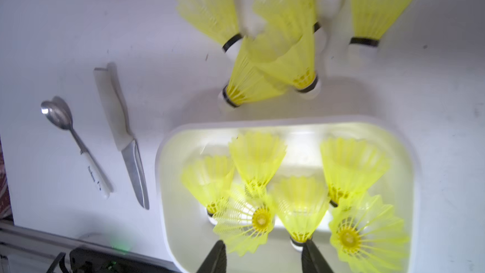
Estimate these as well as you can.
If this photo were rotated 180 degrees, would the shuttlecock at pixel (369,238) end up right of centre?
A: yes
B: no
B
In a selfie-style mirrored version of this photo, is the shuttlecock on the right side?
A: no
B: yes
A
